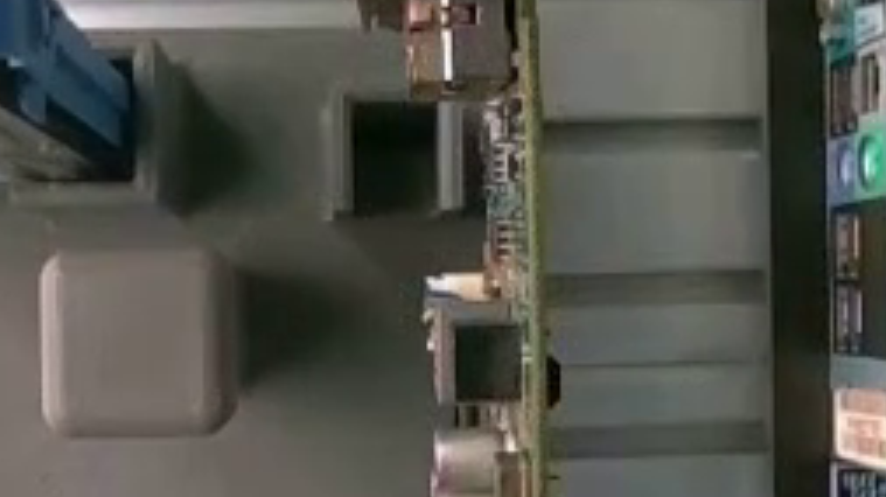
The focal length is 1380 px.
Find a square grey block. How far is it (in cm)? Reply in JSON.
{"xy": [138, 323], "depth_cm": 21.0}
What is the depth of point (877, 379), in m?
0.315
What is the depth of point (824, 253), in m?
0.341
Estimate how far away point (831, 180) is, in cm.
33.7
